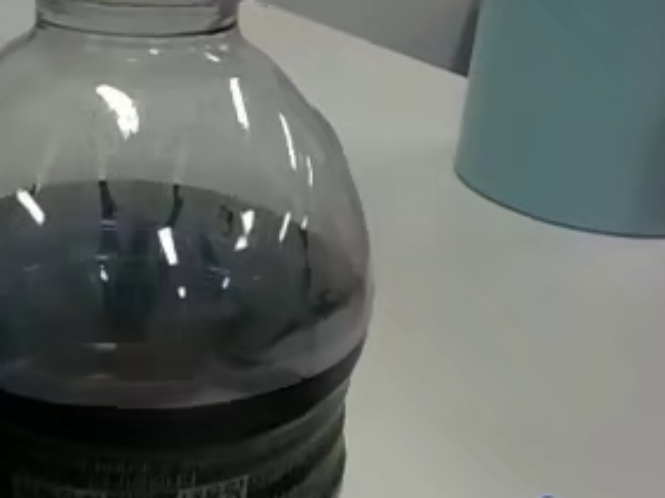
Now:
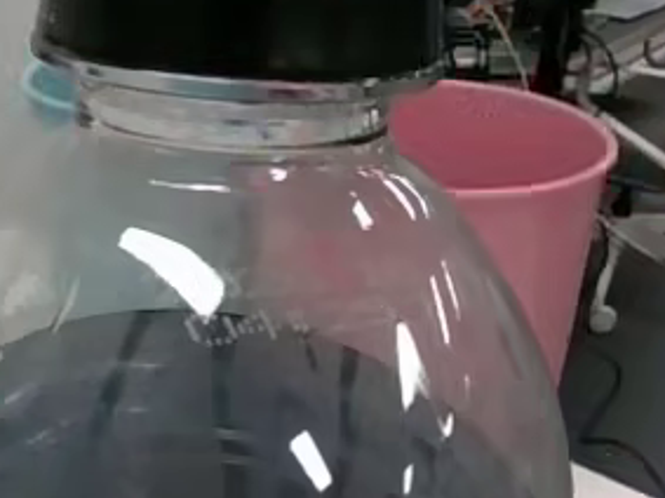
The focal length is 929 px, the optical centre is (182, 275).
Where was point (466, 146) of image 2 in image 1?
out of view
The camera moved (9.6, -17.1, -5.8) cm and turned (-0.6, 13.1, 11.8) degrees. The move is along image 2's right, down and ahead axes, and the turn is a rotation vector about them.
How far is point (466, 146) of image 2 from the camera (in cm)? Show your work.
Match in image 1: out of view, so can't triangulate
Depth by eye ~ 49.7 cm
